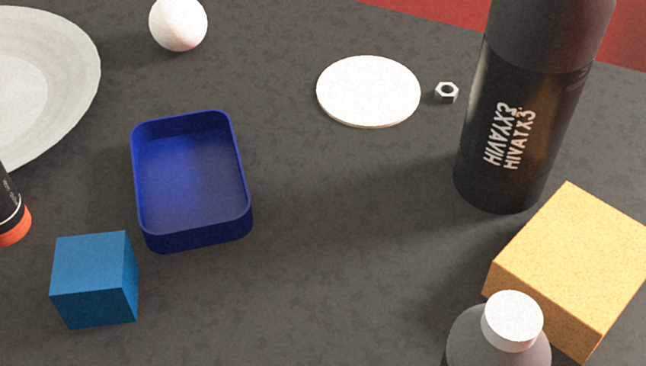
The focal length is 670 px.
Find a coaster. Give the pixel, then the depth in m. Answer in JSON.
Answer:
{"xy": [368, 92], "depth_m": 0.636}

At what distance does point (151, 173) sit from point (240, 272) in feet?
0.423

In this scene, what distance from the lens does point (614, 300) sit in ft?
1.456

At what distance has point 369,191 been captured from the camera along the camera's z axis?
563 millimetres

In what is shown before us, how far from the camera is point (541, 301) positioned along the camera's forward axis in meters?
0.452

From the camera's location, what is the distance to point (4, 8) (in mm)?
691

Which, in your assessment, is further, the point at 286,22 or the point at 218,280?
the point at 286,22

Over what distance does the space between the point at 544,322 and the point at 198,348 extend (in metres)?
0.242

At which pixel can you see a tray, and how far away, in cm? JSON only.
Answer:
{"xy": [189, 181], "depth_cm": 56.6}

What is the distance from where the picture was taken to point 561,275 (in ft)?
1.497

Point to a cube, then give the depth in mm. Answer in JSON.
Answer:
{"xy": [94, 280], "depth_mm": 451}

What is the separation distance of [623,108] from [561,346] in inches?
10.71

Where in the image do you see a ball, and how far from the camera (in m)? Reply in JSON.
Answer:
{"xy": [177, 24], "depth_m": 0.640}

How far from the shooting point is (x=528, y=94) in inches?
17.65

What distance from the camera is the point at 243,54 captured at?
67.9cm

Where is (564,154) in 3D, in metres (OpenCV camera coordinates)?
(0.213, -0.025, 0.590)

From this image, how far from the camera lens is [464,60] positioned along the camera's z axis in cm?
67.3

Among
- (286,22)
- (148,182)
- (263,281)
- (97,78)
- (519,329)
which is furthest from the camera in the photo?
(286,22)

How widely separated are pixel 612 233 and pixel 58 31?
1.793 feet

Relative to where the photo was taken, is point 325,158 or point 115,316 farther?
point 325,158

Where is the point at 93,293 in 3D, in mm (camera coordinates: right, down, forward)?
(-154, 74, 448)
